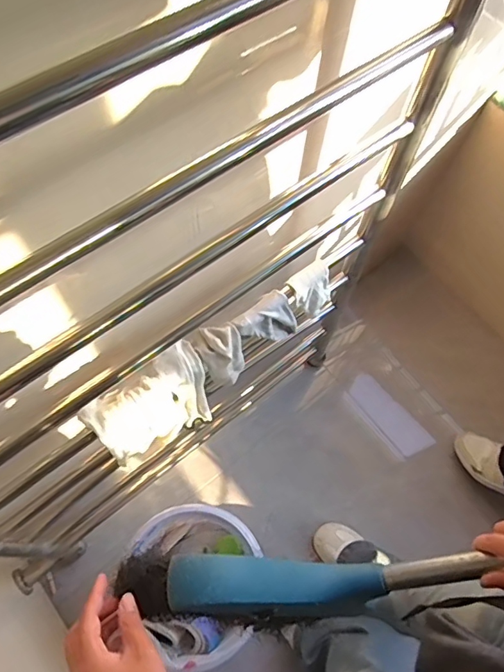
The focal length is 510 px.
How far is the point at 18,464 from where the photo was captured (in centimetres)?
86.8

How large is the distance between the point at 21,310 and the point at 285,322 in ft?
1.30

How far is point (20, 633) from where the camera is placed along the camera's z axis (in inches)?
41.67

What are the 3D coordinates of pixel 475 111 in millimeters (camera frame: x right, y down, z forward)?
(480, -482, 1069)

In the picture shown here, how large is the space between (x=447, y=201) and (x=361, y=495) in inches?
31.30

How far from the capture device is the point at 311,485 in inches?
50.61

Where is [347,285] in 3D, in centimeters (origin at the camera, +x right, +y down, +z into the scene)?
(18.9, -10.0, 100.5)

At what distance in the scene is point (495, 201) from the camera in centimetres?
122.0

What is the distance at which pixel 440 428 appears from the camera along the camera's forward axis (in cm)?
210.1

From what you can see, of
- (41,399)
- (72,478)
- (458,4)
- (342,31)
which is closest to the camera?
(458,4)

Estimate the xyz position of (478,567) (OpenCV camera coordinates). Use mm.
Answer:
(216, 220, 488)

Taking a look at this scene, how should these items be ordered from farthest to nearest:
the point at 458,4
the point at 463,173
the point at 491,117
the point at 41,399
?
the point at 463,173 > the point at 491,117 > the point at 41,399 > the point at 458,4

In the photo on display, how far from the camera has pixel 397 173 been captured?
0.69 meters

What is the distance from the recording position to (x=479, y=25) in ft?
3.16

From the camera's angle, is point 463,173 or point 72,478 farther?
point 463,173

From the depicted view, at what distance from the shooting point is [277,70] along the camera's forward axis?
1.815 ft

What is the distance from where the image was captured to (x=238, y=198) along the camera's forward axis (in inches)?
35.43

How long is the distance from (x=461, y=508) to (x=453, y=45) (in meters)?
1.07

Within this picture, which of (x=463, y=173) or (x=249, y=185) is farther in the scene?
(x=463, y=173)

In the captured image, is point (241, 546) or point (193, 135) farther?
point (241, 546)

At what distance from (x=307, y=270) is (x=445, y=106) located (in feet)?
1.53

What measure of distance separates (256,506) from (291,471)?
4.73 inches

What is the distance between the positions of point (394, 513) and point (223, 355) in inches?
29.30
